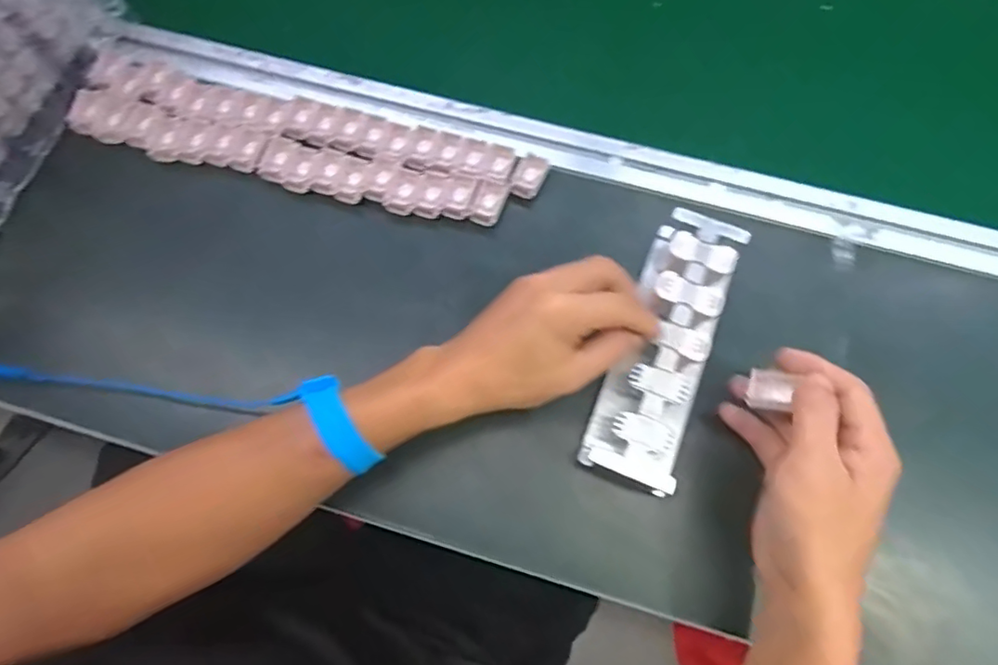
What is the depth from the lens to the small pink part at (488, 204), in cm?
45.9
